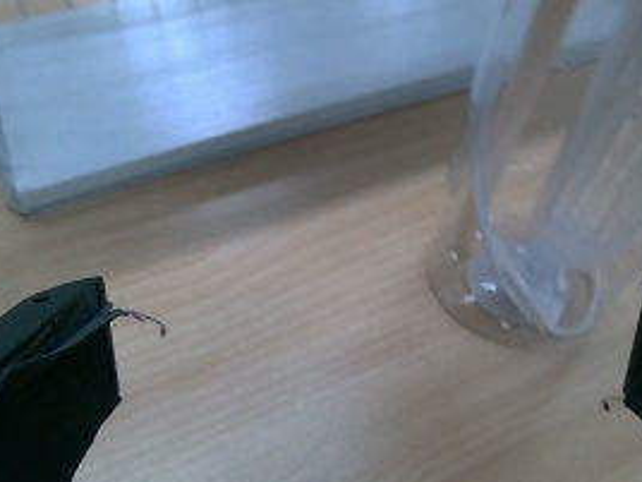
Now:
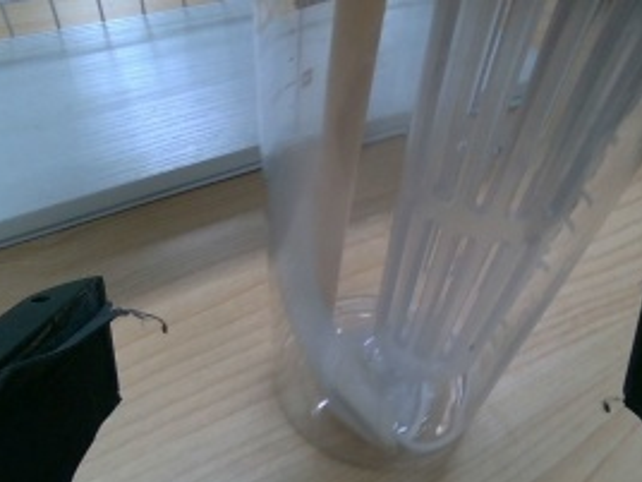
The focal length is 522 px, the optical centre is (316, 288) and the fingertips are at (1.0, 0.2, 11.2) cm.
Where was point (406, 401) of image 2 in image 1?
[547, 293]
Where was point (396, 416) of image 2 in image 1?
[538, 305]
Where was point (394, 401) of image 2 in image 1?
[537, 292]
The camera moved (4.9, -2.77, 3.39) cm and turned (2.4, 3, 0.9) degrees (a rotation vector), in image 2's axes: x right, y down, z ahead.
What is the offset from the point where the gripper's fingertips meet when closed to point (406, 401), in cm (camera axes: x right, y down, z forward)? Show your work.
Match in image 1: (547, 293)
Lens distortion: small
Corrected for the turn = (547, 293) rotated by (-2.4, -3, -0.9) degrees = (515, 311)
Parallax in x = 515 - 406 = 109 px
Pixels from centre = 515 - 316 = 199 px
Depth = (focal length * move right - pixels from centre * move ahead) / parallax = (522 * 4.9 - 199 * 3.39) / 109 = (2557.8 - 674.61) / 109 = 1883.19 / 109 = 17.3 cm
Right of the camera = (x - centre x) * depth / focal length = (406 - 316) * 17.3 / 522 = 3.0 cm
Down from the camera = (y - centre y) * depth / focal length = (401 - 288) * 17.3 / 522 = 3.7 cm
From the fingertips = (right, down, depth) - fingertips = (3.0, 3.7, 17.3) - (1.0, 0.2, 11.2) = (2.0, 3.5, 6.1) cm
Between the fingers? no
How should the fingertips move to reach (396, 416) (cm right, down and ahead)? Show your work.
Match in image 1: (538, 305)
Lens distortion: small
Corrected for the turn = (538, 305) rotated by (-2.4, -3, -0.9) degrees = (507, 323)
Parallax in x = 507 - 396 = 111 px
Pixels from centre = 507 - 316 = 191 px
Depth = (focal length * move right - pixels from centre * move ahead) / parallax = (522 * 4.9 - 191 * 3.39) / 111 = (2557.8 - 647.49) / 111 = 1910.31 / 111 = 17.2 cm
Right of the camera = (x - centre x) * depth / focal length = (396 - 316) * 17.2 / 522 = 2.6 cm
Down from the camera = (y - centre y) * depth / focal length = (416 - 288) * 17.2 / 522 = 4.2 cm
From the fingertips = (right, down, depth) - fingertips = (2.6, 4.2, 17.2) - (1.0, 0.2, 11.2) = (1.6, 4.0, 6.0) cm
Between the fingers? no
